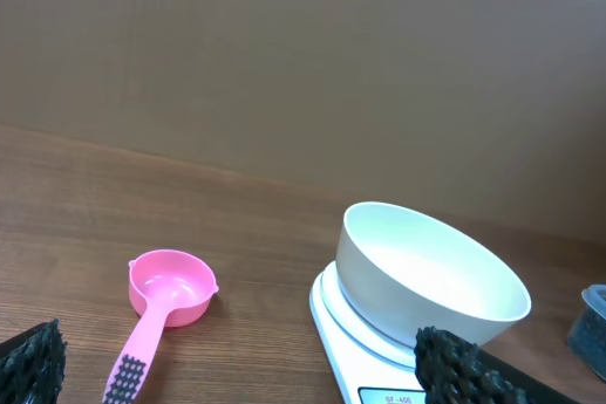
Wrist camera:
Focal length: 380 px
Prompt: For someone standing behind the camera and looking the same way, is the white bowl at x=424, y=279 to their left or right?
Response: Right.

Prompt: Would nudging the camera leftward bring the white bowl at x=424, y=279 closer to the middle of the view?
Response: No.

